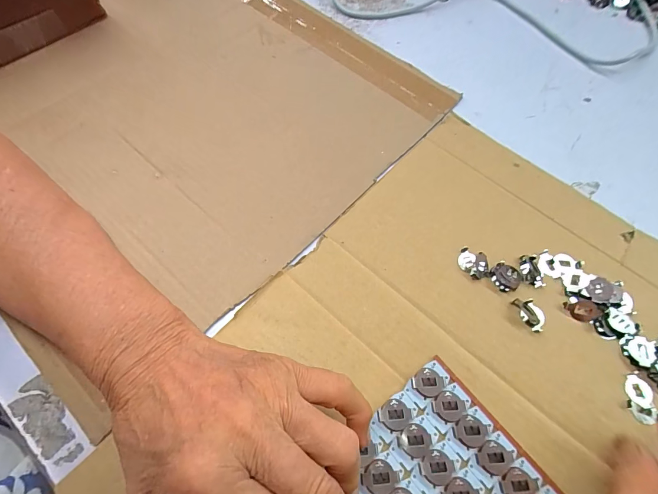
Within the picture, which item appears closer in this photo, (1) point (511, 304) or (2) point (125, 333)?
(2) point (125, 333)

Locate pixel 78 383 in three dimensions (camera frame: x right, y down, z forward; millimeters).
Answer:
(-160, 87, 223)

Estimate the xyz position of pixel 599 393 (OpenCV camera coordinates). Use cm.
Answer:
(18.0, 9.8, 23.3)

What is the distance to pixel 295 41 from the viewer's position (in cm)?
38.7

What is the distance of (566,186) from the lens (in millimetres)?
315

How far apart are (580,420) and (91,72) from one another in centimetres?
50.2

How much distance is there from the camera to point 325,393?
18.6 cm

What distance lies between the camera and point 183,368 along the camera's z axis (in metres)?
0.184

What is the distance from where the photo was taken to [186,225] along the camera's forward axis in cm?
27.5

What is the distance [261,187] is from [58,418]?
8.14 inches

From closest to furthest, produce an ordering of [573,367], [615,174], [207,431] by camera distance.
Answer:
[207,431] < [573,367] < [615,174]

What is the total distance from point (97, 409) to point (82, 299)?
7.5cm

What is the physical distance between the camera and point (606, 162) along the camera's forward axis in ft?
1.073

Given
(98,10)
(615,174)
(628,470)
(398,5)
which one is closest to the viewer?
(628,470)

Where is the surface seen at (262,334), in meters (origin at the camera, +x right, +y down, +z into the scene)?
(-0.046, 0.060, 0.239)

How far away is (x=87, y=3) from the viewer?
1.166 ft

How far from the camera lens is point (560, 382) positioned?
235mm

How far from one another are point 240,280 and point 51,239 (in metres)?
0.115

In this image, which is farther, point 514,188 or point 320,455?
point 514,188

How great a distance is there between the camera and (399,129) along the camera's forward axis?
0.332 m

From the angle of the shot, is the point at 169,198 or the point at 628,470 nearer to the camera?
the point at 628,470

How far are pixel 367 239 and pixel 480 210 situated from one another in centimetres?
10.2

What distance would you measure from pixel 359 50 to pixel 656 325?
37.0 cm
